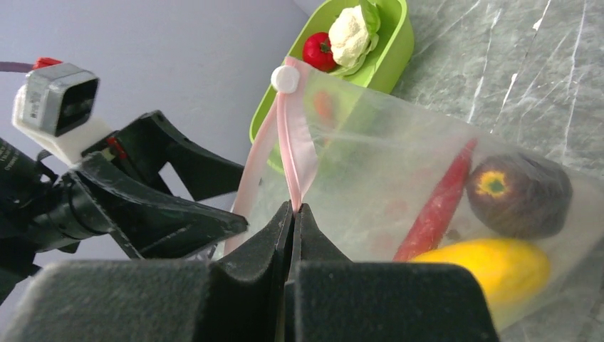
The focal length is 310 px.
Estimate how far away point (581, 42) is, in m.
0.357
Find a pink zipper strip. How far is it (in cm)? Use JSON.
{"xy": [292, 142], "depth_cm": 18.0}
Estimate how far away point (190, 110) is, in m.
0.721
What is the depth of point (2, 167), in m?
0.225
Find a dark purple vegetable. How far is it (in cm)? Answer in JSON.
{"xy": [516, 193], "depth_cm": 28.9}
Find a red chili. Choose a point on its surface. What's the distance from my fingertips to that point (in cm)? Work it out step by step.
Where the fingertips would meet: at (295, 208), depth ≈ 14.9 cm
Red chili: at (437, 206), depth ≈ 27.8 cm
Ahead = object depth - fingertip depth = 27.8 - 14.9 = 12.9 cm
Right of the fingertips ≈ 12.3 cm
Down from the fingertips ≈ 1.5 cm
Distance = √(ahead² + right² + down²) = √(12.9² + 12.3² + 1.5²) = 17.9 cm
